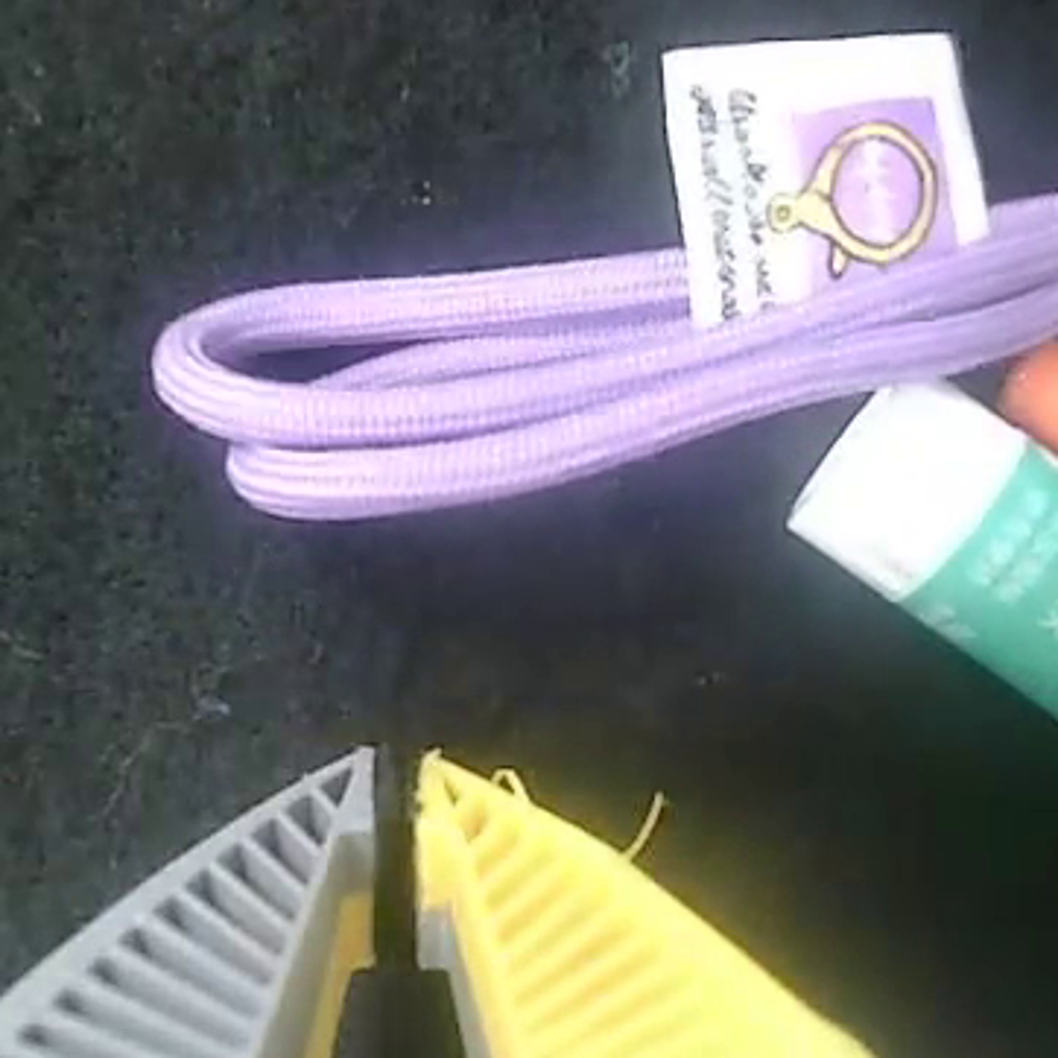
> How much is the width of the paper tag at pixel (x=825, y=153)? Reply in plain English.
I'd estimate 3.1 centimeters.
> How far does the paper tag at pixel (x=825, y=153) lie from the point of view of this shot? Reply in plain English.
Around 13.8 centimeters.
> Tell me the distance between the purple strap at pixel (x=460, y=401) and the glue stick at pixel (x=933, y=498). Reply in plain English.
Estimated: 4.6 centimeters.
